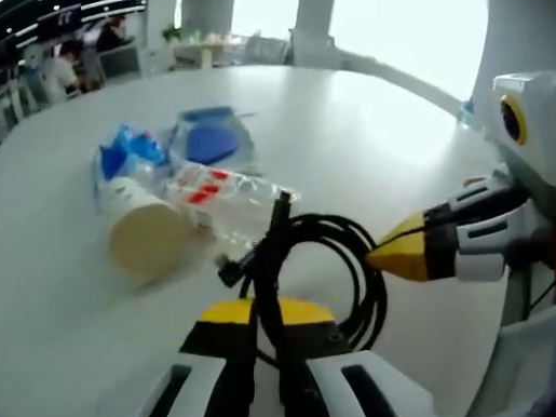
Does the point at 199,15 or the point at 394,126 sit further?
the point at 199,15

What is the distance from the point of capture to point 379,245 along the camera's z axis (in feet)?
0.50

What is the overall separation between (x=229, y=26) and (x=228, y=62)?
2063 mm

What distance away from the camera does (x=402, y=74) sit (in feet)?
5.42

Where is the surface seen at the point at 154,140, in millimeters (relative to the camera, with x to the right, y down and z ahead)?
(-184, -101, 298)

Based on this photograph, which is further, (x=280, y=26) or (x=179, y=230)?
(x=280, y=26)

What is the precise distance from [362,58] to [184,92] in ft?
7.12

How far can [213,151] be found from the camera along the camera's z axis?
30.5 centimetres

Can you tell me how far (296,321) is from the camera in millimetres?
82

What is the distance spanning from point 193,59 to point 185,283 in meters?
4.12

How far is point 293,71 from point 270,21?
9.133ft

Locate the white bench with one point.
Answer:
(38, 306)

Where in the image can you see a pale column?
(316, 2)

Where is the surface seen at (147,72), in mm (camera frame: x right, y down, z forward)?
(-1243, -1307, 1661)

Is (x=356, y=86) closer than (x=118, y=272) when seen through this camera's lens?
No

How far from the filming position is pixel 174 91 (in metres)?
0.55

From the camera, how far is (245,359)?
0.203 ft

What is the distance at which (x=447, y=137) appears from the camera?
652 mm

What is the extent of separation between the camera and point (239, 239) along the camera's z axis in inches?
7.80
